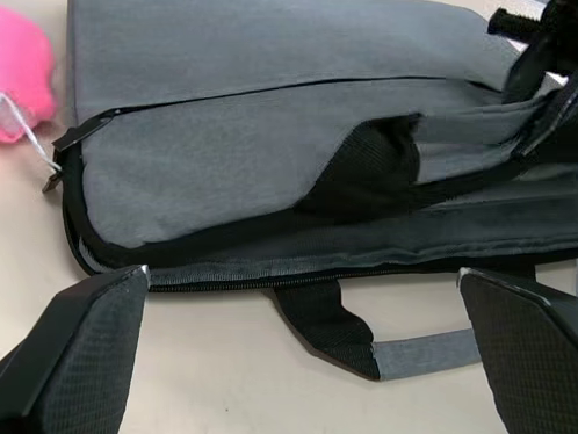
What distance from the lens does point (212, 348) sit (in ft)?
0.639

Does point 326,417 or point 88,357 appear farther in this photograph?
point 326,417

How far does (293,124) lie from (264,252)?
0.077 m

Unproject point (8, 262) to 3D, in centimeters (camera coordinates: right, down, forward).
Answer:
(-13.0, 2.1, 20.2)

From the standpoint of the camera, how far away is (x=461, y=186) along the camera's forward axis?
0.743 ft

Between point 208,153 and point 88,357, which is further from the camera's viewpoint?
point 208,153

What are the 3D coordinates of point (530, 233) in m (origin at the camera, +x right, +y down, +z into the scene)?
(0.138, 0.010, 0.269)

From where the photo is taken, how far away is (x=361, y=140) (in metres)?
0.204

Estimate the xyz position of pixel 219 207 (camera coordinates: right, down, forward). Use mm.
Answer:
(-32, -4, 209)

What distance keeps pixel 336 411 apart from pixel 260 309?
5.5 centimetres

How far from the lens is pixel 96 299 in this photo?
0.235 ft

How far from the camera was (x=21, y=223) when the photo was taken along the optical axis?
21.7cm

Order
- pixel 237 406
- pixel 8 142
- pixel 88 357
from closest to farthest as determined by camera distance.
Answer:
pixel 88 357
pixel 237 406
pixel 8 142

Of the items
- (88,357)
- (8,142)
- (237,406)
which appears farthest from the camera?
(8,142)

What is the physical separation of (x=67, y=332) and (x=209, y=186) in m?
0.155

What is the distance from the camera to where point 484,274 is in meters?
0.093

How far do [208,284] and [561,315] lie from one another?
15.9cm

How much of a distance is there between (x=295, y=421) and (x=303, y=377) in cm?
1.9

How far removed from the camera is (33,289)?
0.641 feet

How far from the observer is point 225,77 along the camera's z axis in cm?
27.7

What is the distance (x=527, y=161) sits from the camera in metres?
0.238

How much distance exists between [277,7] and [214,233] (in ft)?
0.717
